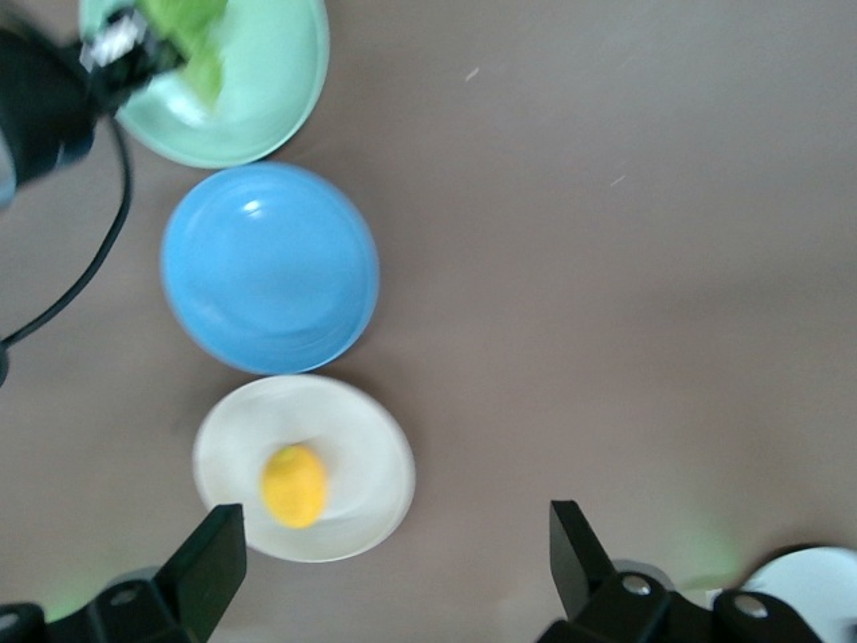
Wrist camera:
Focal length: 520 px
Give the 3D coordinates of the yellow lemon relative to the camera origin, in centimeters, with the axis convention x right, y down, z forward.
(-13.6, 14.9, 50.6)
